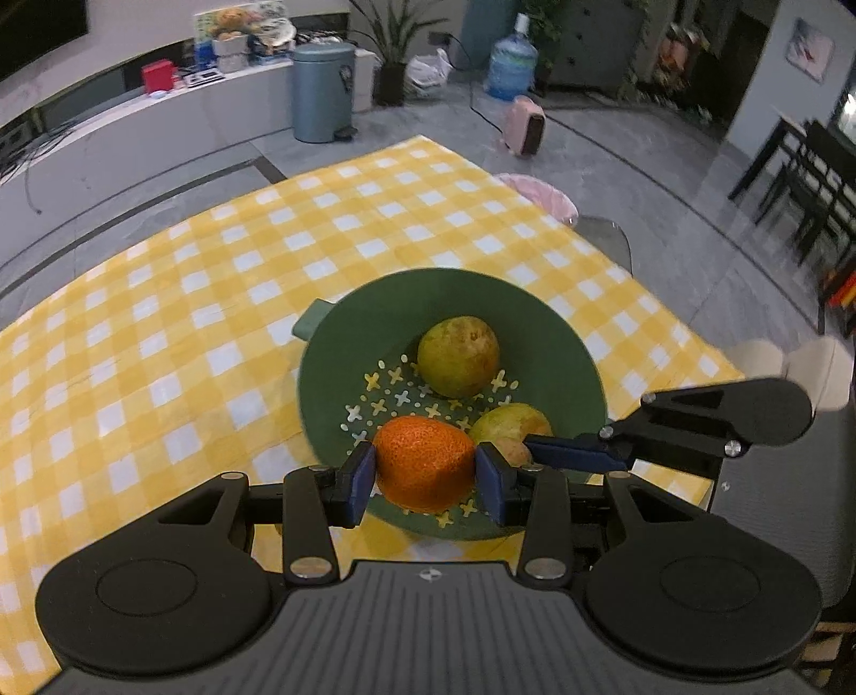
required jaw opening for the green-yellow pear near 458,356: 2.4 inches
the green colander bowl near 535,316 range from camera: 11.6 inches
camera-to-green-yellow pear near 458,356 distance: 10.8 inches
